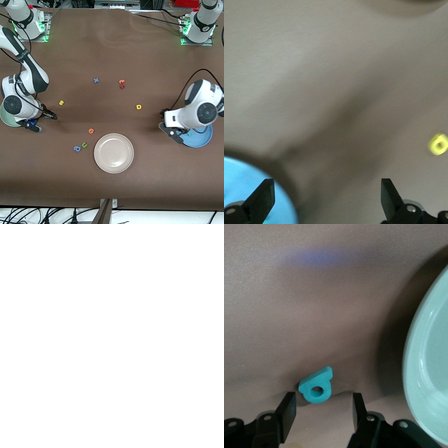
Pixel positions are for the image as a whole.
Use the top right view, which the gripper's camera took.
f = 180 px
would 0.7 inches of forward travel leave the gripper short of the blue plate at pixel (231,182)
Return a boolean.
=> True
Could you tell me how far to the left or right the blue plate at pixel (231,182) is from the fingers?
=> Roughly 0.112 meters to the left for the blue plate at pixel (231,182).
